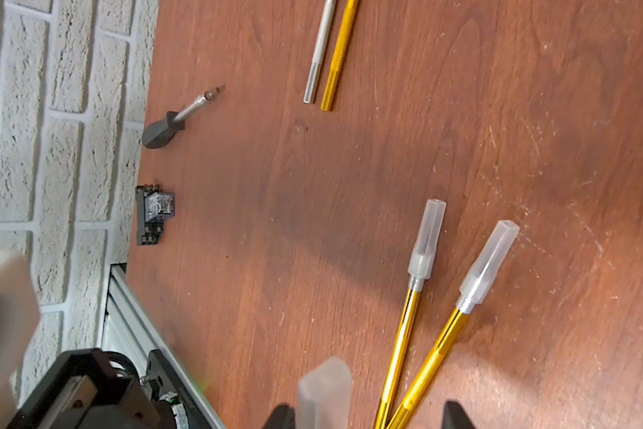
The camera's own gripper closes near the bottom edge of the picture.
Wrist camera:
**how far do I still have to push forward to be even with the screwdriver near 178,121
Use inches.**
15.2 in

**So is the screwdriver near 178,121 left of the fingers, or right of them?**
left

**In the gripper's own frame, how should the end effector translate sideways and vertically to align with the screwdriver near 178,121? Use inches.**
left: 8.7 in, down: 2.0 in

